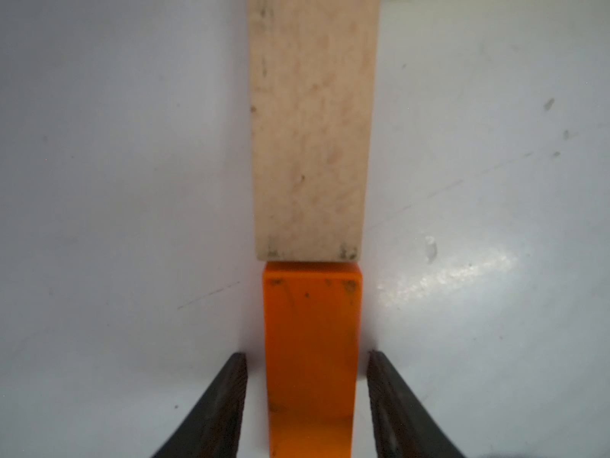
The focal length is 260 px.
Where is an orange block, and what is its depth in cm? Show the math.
Pixel: (311, 349)
Edge pixels: (265, 359), (357, 359)
Size in pixels = 357 − 265 = 92 px
Physical size ≈ 2.8 cm
Distance from the camera = focal length × physical size ÷ size in pixels = 260 × 2.8 ÷ 92 = 7.9 cm
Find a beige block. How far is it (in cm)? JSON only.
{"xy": [309, 131], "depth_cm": 6.1}
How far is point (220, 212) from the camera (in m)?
0.081
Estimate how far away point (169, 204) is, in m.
0.080
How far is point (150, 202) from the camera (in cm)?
8.0
